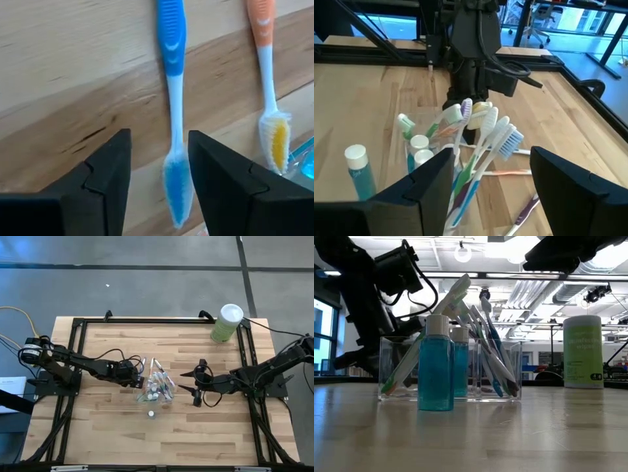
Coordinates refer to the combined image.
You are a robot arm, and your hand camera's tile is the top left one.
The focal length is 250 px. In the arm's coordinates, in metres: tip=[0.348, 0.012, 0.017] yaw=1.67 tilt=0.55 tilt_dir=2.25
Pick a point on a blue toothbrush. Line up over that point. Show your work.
Blue toothbrush: pixel (172, 79)
Where the gripper would land: (152, 139)
Error right in the picture ≈ 0.008 m
Error up in the picture ≈ 0.026 m
Picture right, in the arm's axes = (cos(yaw), sin(yaw)) = (cos(1.67), sin(1.67)) = (-0.099, 0.995)
Picture up, in the arm's axes = (-sin(yaw), cos(yaw)) = (-0.995, -0.099)
Move = error right × picture right + error up × picture up = 0.008 × (-0.099, 0.995) + 0.026 × (-0.995, -0.099) = (-0.027, 0.005) m
Goal = tip + move = (0.348, 0.012) + (-0.027, 0.005) = (0.321, 0.017) m
Length of the move = √((-0.027)² + 0.005²) = 0.027 m
Lined up before the move (within 0.02 m)? 0.027 ≥ 0.02, so no
